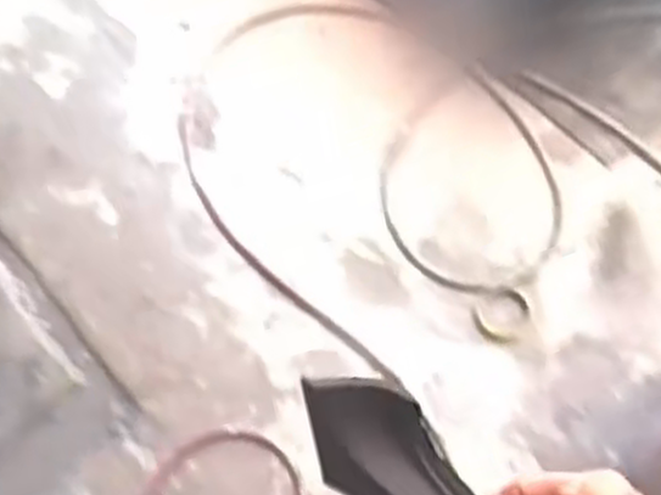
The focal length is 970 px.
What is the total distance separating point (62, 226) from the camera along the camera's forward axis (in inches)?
58.76

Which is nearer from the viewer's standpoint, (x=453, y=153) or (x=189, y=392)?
(x=189, y=392)

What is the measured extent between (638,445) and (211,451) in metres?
0.612

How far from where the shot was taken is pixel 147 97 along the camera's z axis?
1583 mm

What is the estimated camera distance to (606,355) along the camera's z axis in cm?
144.6

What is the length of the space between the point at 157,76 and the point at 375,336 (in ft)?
1.845

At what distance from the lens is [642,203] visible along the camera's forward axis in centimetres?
153.0

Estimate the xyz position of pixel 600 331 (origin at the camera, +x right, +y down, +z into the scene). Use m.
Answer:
(0.404, 0.128, 1.463)

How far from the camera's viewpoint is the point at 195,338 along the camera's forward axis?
1448 millimetres

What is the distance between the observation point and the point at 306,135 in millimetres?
1597

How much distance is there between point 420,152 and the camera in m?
1.592

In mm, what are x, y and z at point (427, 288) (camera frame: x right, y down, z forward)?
(148, 66, 1492)

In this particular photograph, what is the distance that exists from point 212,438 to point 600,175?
73.0cm

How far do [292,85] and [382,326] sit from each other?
439mm

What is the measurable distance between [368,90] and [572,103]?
32.7 cm

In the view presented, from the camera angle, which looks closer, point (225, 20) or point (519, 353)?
point (519, 353)

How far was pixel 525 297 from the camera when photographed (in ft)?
4.861

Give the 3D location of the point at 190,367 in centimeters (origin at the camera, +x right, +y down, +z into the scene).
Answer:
(-21.0, 18.1, 143.0)

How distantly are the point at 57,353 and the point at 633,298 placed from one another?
0.868 m

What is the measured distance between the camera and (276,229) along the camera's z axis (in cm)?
152.2
